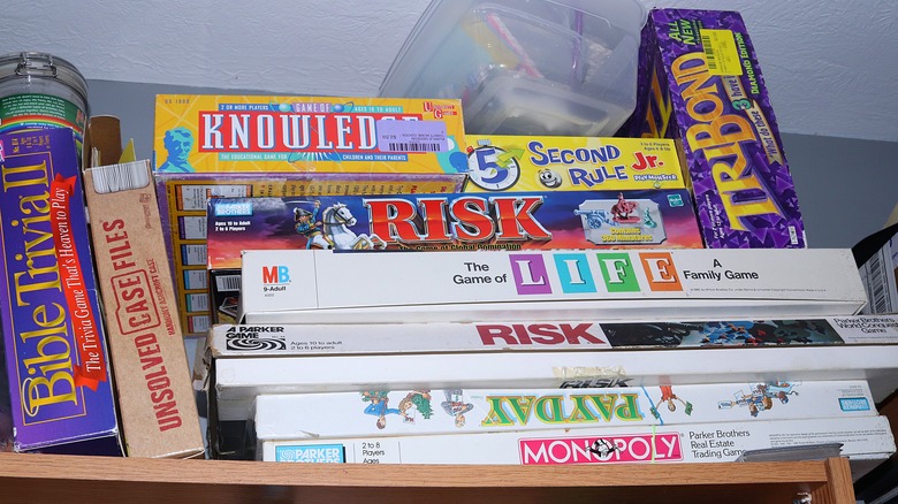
viewer distance to the payday game box at 549,407	4.0 feet.
the risk game box at 444,223 observed depth	4.3 feet.
depth to the yellow game box at 307,134	4.4 feet.
